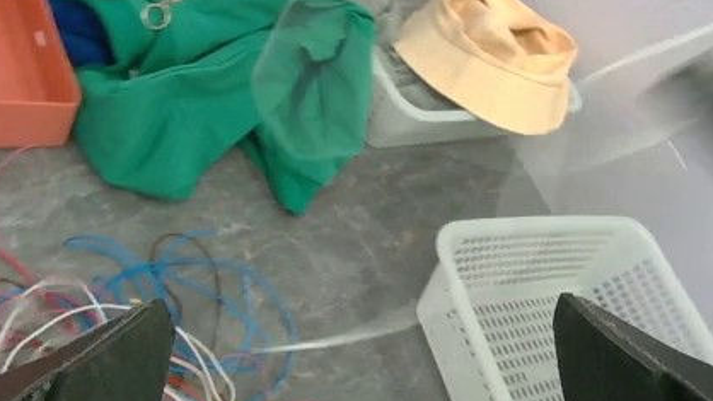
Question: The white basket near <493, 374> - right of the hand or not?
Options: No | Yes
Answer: Yes

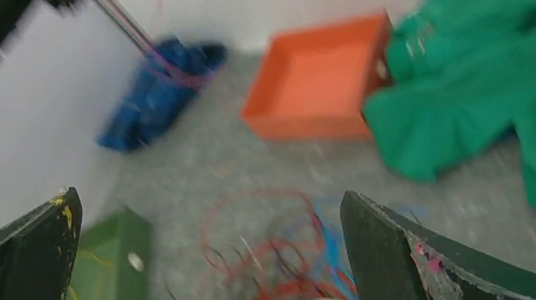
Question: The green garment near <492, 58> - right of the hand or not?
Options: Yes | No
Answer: Yes

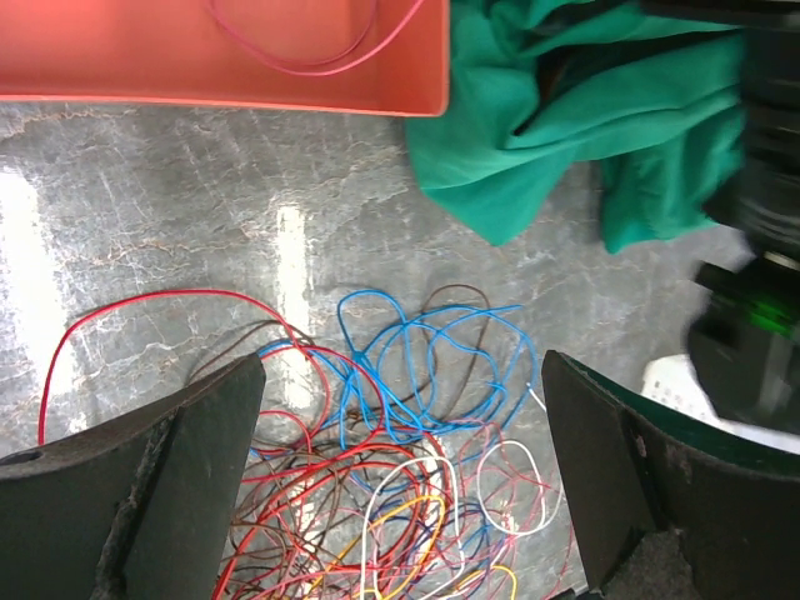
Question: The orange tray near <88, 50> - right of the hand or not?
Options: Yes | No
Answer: No

